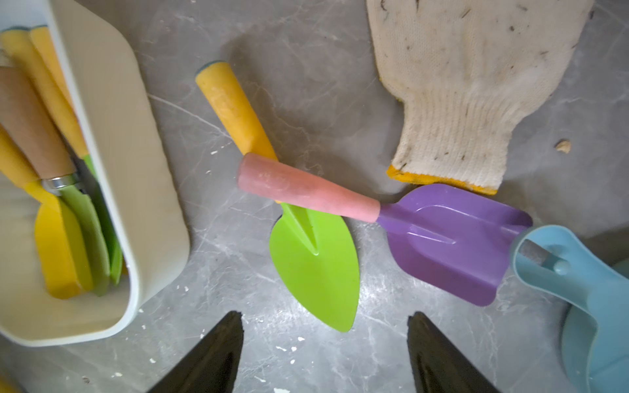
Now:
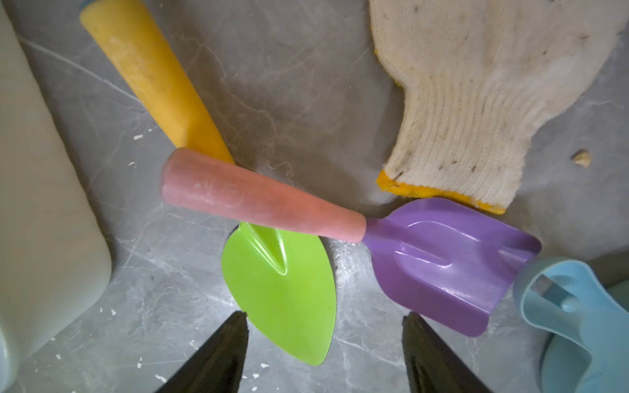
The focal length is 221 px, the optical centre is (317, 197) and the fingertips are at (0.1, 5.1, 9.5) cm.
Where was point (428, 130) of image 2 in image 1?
[423, 131]
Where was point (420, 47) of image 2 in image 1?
[413, 73]
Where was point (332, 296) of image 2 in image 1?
[356, 273]
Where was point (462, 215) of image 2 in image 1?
[461, 197]
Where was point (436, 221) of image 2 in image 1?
[440, 205]
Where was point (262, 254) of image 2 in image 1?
[300, 238]
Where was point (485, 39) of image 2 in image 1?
[462, 62]
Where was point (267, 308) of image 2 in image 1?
[305, 284]
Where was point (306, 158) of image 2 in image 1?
[333, 160]
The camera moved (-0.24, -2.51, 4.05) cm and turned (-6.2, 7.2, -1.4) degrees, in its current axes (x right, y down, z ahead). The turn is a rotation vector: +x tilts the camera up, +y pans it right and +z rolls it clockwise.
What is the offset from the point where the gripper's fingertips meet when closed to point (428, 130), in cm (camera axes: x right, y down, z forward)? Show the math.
In image 1: (423, 131)
Lens distortion: small
With the camera's turn undone = (423, 131) rotated by (6.2, -7.2, 1.4) degrees = (396, 110)
Disparity in x = 396 - 428 = -32 px
Pixels from centre = 396 - 317 = 79 px
Depth = (focal length · move right - pixels from centre · move ahead) / disparity = (221 · (-0.24) - 79 · 4.05) / (-32) = (-53.04 - 319.95) / (-32) = -372.99 / (-32) = 11.7 cm
Right of the camera ≈ 5.9 cm
Down from the camera ≈ -3.3 cm
From the fingertips = (right, down, depth) - fingertips = (5.9, -3.3, 11.7) - (0.1, 5.1, 9.5) = (5.8, -8.4, 2.2) cm
Between the fingers? no
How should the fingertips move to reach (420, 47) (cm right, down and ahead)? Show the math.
In image 1: (413, 73)
Lens distortion: small
With the camera's turn undone = (413, 73) rotated by (6.2, -7.2, 1.4) degrees = (390, 49)
Disparity in x = 390 - 420 = -30 px
Pixels from centre = 390 - 317 = 73 px
Depth = (focal length · move right - pixels from centre · move ahead) / disparity = (221 · (-0.24) - 73 · 4.05) / (-30) = (-53.04 - 295.65) / (-30) = -348.69 / (-30) = 11.6 cm
Right of the camera ≈ 5.4 cm
Down from the camera ≈ -7.3 cm
From the fingertips = (right, down, depth) - fingertips = (5.4, -7.3, 11.6) - (0.1, 5.1, 9.5) = (5.3, -12.4, 2.1) cm
Between the fingers? no
